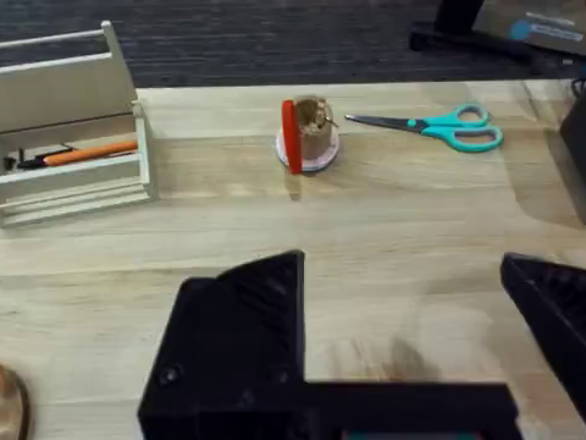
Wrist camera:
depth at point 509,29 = 1.81m
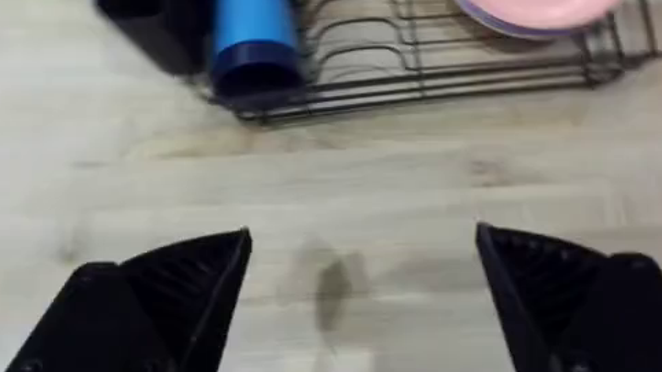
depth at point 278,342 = 0.43m
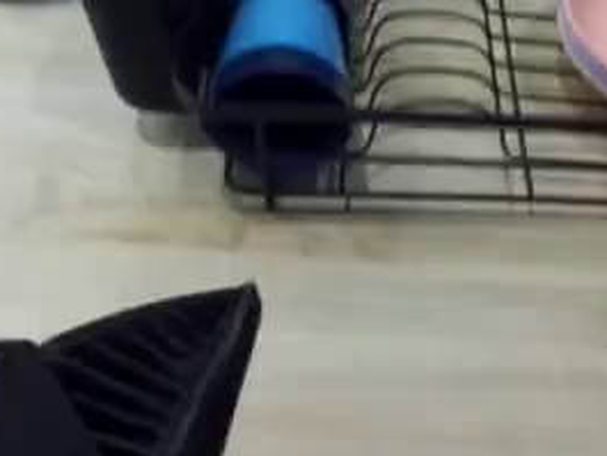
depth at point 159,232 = 0.48m
